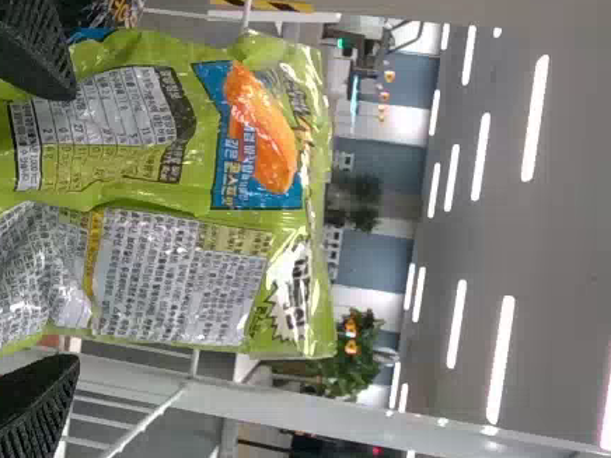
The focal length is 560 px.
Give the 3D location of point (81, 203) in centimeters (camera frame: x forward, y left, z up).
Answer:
(19.3, 7.9, 0.9)

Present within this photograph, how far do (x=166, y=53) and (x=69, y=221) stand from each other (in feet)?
0.260

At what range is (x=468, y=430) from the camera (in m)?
0.277

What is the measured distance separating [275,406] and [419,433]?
0.241ft

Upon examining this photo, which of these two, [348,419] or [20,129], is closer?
[20,129]

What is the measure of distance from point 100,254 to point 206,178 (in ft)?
0.156

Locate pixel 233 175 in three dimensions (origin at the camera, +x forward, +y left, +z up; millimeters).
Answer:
(211, 28, 20)

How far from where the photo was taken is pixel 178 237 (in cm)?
20.6

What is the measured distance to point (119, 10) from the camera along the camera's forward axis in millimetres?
248

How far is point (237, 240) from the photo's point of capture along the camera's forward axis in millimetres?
213

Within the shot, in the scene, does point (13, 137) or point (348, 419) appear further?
point (348, 419)

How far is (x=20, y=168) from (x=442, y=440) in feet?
0.746

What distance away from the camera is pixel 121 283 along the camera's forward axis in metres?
0.203

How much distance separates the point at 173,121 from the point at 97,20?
0.240 ft

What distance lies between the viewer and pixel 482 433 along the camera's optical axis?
27.7 cm

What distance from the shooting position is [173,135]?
0.672 ft

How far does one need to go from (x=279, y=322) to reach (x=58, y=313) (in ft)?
0.274

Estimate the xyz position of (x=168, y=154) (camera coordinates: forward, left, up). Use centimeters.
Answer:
(20.3, 5.0, 2.8)

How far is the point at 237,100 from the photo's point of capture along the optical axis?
21.8 centimetres

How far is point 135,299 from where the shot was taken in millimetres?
206
